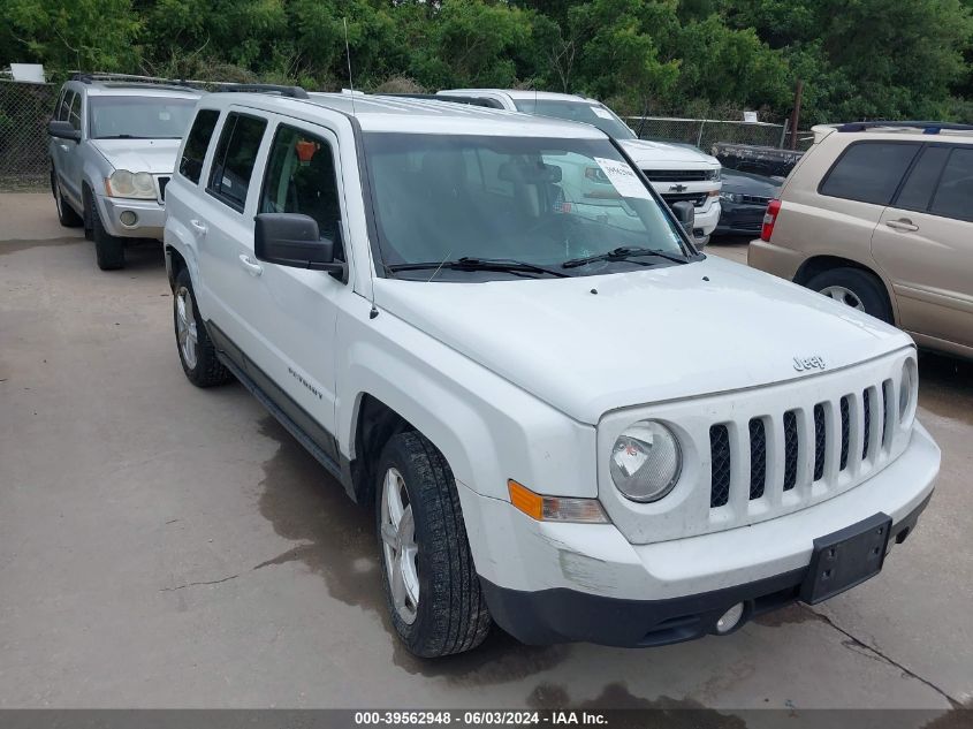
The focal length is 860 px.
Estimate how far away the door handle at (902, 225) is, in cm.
627.7
